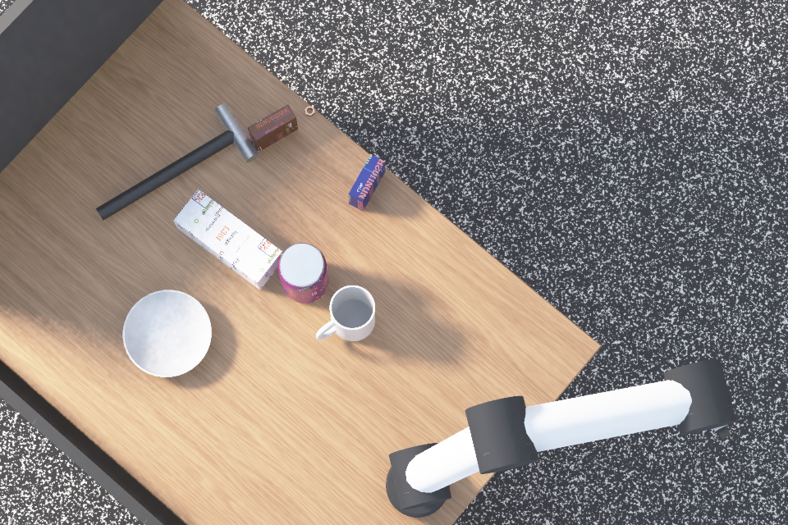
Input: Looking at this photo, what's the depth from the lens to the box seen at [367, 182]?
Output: around 2.78 m
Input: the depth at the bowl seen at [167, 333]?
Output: around 2.79 m
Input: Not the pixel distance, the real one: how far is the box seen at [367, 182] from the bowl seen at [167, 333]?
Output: around 0.43 m
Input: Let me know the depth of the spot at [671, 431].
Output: around 3.60 m
